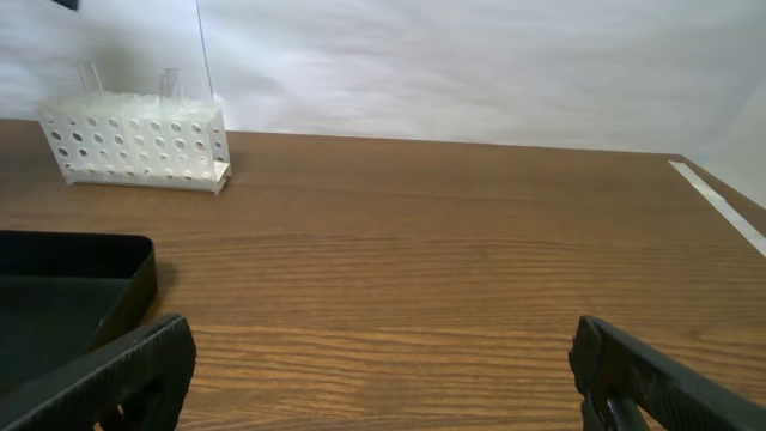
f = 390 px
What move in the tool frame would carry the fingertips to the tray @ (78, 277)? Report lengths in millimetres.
left: 264, down: 128 and forward: 193

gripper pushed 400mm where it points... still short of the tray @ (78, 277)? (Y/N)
N.

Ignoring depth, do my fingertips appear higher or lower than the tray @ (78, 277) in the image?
Lower.

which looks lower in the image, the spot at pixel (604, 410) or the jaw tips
The spot at pixel (604, 410).

